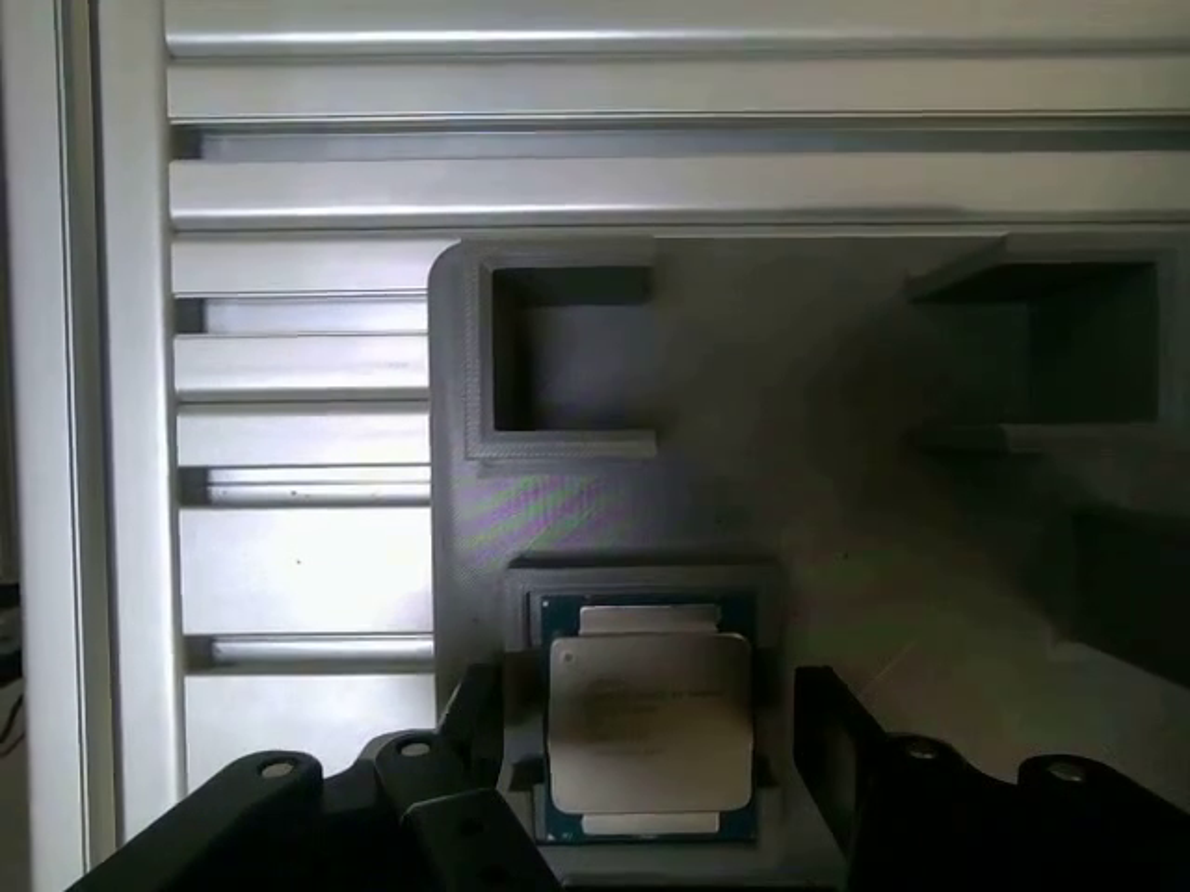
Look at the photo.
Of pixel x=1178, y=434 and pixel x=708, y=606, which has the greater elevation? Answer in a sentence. Pixel x=1178, y=434 is higher.
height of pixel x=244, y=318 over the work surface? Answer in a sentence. It's 0.0 centimetres up.
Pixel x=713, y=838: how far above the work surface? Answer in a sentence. It's 1.8 centimetres up.
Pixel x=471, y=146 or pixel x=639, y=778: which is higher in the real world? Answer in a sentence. It's pixel x=639, y=778.
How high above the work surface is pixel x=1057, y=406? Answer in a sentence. It's 1.6 centimetres up.
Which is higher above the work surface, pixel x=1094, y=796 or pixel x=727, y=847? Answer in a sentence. It's pixel x=1094, y=796.
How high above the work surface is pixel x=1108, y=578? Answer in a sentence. Its height is 1.7 centimetres.
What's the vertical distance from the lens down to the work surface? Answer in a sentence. The camera is at 16.8 centimetres.
